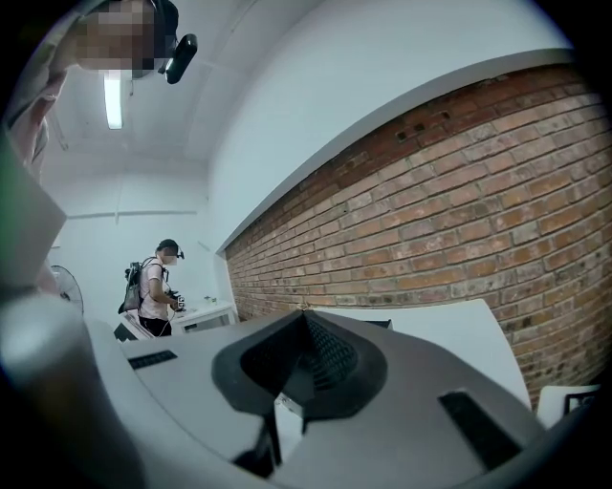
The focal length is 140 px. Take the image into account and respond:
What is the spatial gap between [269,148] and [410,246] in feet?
2.873

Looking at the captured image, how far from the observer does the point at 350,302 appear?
2.025 ft

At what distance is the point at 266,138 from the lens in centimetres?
77.5

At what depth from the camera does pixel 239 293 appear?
1.666m

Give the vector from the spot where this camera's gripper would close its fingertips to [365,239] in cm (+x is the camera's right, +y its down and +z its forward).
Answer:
(24.1, -6.3, 45.1)

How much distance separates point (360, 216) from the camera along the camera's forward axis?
0.568 meters

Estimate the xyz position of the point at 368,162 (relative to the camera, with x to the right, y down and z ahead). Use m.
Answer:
(0.247, -0.319, 0.517)

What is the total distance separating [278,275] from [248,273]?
0.569 m

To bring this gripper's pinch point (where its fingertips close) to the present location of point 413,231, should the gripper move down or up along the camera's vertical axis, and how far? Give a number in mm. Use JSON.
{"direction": "up", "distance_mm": 87}

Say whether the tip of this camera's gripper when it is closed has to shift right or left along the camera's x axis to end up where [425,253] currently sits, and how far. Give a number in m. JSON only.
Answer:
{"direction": "right", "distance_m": 0.400}

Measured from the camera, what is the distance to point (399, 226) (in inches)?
18.25

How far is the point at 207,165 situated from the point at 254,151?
2.098 meters

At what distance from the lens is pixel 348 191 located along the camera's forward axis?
59.4 cm

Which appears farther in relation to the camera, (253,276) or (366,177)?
(253,276)

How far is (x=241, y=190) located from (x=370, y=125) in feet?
3.236

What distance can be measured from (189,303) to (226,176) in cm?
170.3

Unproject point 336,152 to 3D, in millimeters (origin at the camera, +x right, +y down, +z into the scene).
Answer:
(121, -378, 548)

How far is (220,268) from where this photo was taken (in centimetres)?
189.4

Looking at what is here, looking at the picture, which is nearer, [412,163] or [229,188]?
[412,163]

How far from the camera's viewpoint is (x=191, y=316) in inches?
38.35

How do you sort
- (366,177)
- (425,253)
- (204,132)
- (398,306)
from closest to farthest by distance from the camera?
1. (425,253)
2. (398,306)
3. (366,177)
4. (204,132)

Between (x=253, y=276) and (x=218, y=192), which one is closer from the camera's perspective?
(x=253, y=276)

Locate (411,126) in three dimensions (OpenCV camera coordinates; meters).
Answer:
(0.382, -0.423, 0.375)

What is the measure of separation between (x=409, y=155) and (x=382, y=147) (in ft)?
0.374

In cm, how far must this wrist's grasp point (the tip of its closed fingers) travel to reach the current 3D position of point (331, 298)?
64.3

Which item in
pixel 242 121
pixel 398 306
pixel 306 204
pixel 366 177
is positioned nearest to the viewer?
pixel 398 306

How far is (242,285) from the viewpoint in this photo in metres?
1.551
